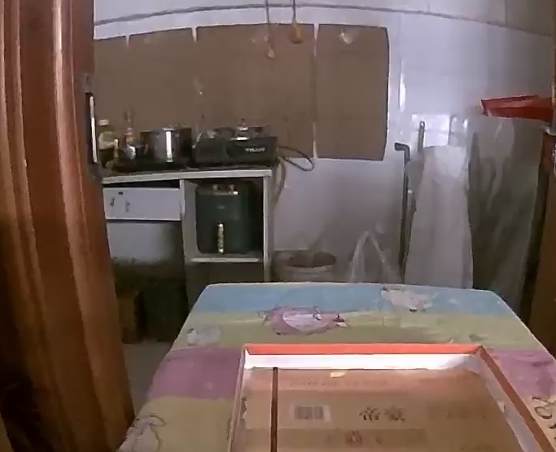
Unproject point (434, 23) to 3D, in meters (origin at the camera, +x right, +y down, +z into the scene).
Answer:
(0.740, -1.033, 2.236)

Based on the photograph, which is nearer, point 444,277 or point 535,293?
point 535,293

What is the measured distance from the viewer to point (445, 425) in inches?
18.14

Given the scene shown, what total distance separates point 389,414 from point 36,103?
0.439 m

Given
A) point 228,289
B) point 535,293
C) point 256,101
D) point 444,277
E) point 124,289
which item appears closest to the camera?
point 228,289

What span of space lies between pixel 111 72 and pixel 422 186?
1606 millimetres

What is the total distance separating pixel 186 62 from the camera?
233.4 centimetres

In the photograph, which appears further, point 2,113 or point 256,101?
point 256,101

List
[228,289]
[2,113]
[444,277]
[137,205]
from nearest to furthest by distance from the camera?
1. [2,113]
2. [228,289]
3. [444,277]
4. [137,205]

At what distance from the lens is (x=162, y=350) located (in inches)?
79.34

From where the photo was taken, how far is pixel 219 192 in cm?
203.5

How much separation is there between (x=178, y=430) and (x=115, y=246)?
192.1 cm

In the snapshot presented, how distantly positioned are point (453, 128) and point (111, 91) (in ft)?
5.484

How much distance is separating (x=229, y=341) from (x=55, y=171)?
1.255 ft

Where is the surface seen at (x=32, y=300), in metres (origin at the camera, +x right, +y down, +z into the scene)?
(-0.183, 0.048, 0.340)

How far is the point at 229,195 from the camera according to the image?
80.11 inches

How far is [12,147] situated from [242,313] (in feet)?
1.675

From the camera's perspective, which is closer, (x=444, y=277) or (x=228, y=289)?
(x=228, y=289)

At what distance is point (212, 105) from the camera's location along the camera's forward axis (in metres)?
2.366

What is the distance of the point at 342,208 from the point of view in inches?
93.96

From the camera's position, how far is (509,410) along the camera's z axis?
1.545 feet

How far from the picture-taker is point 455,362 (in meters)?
0.577

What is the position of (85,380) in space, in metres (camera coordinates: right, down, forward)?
(-0.173, 0.131, 0.406)
